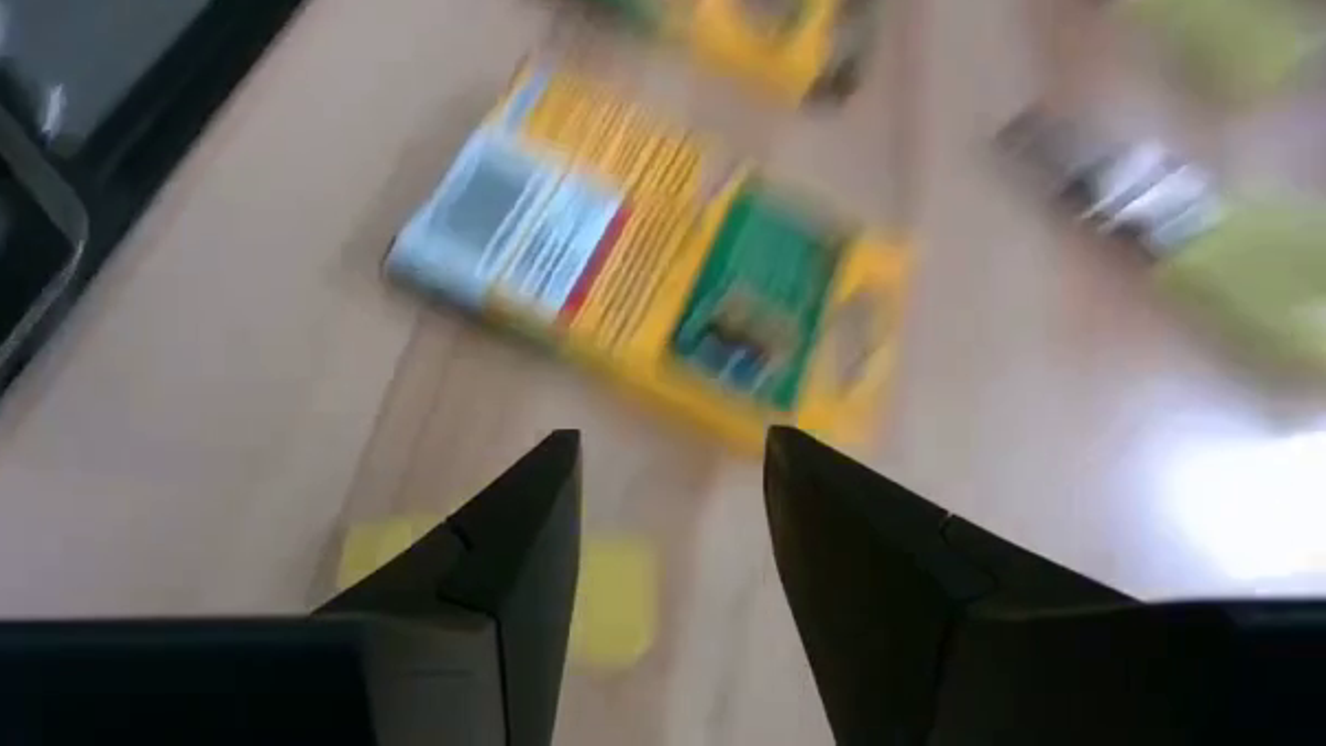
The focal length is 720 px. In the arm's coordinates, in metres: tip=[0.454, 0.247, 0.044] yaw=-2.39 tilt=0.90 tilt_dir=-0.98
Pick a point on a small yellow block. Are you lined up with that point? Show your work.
Small yellow block: at (612, 599)
Going straight down, the gripper lands at: (632, 534)
Gap right in the image ~ -0.004 m
Gap up in the image ~ -0.013 m
Image right, in the arm's axes = (cos(yaw), sin(yaw)) = (cos(-2.39), sin(-2.39)) = (-0.731, -0.683)
Image up, in the arm's axes = (-sin(yaw), cos(yaw)) = (0.683, -0.731)
Move = gap right * image right + gap up * image up = -0.004 * (-0.731, -0.683) + (-0.013) * (0.683, -0.731) = (-0.006, 0.012) m
Target = tip + move = (0.454, 0.247) + (-0.006, 0.012) = (0.448, 0.259) m
Length of the move = sqrt((-0.006)**2 + 0.012**2) = 0.013 m
Lined up (within 0.02 m)? 0.013 < 0.02, so yes
